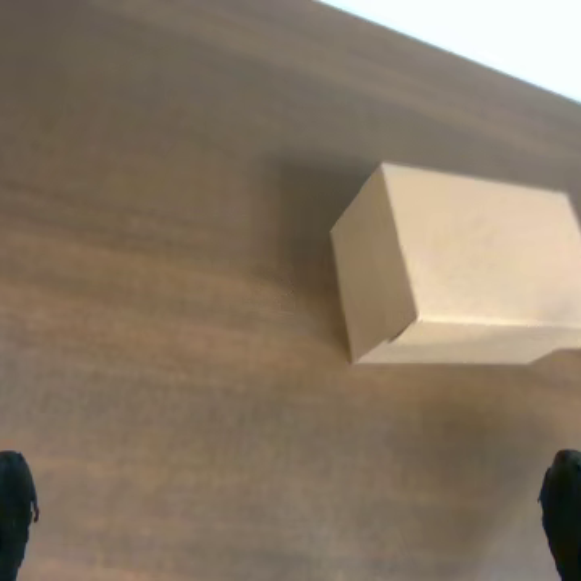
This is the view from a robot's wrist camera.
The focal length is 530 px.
Distance from the claw tips to the box @ 472,283 is estimated at 32.3cm.
